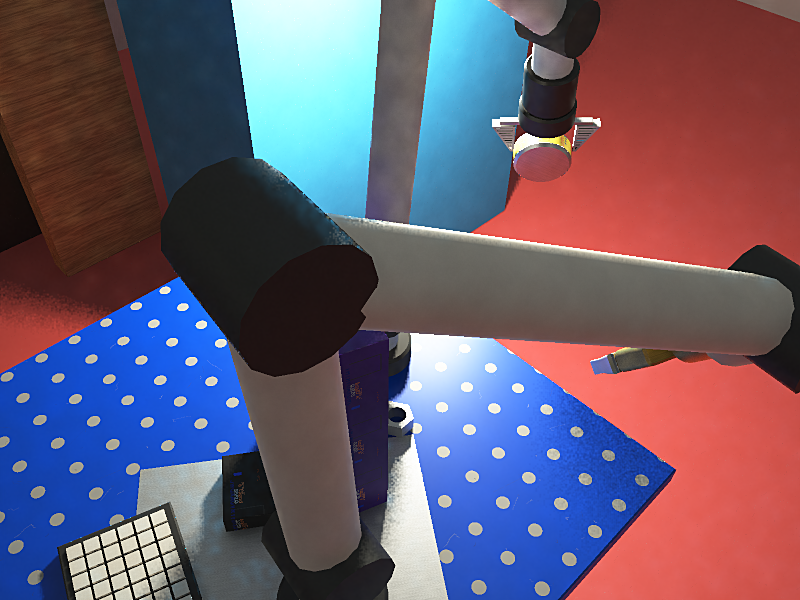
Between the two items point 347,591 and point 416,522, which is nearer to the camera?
point 347,591

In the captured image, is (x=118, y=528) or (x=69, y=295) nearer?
(x=118, y=528)

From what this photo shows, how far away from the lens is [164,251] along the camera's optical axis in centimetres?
44.5

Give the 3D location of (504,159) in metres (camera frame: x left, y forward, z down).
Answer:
(-0.309, 2.210, -0.415)

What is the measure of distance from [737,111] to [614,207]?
2.750 ft

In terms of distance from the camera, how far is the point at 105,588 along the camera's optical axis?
32.00 inches

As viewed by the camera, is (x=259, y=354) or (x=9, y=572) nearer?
(x=259, y=354)

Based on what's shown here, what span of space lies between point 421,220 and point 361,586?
4.781ft

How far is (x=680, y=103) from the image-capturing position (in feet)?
9.399

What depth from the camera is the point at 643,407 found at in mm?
1840

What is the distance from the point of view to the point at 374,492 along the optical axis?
0.883 meters

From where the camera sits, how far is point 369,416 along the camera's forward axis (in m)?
0.773

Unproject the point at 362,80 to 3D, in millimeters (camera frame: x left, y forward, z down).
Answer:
(81, 1608, -472)

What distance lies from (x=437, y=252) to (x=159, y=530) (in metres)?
0.582

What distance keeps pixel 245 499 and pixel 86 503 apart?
0.652ft

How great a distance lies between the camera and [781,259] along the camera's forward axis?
0.644 m

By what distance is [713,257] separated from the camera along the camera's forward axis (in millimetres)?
2238

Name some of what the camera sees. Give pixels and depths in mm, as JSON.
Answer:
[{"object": "nut", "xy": [399, 412], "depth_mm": 994}]
